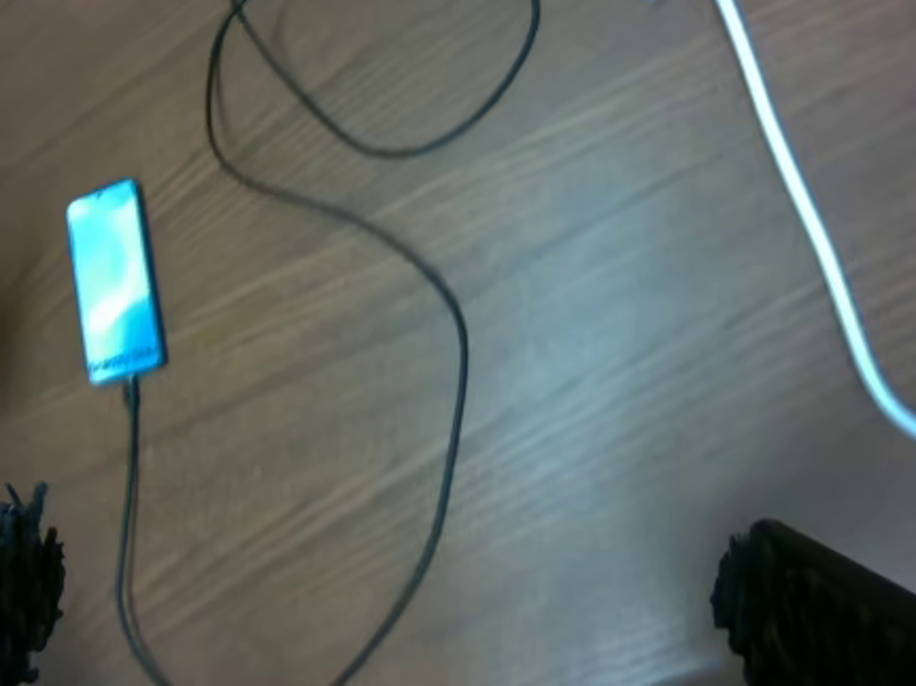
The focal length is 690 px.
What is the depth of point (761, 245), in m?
0.406
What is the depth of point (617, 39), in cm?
44.5
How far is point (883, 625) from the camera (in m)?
0.068
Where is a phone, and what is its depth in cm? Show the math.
Location: (107, 219)
Edge pixels: (101, 189), (129, 376)
Size in pixels = sqrt((129 - 101)^2 + (376 - 189)^2) = 189 px
True size: about 15.8 cm
Depth = focal length * true size / size in pixels = 690 * 15.8 / 189 = 57.7 cm
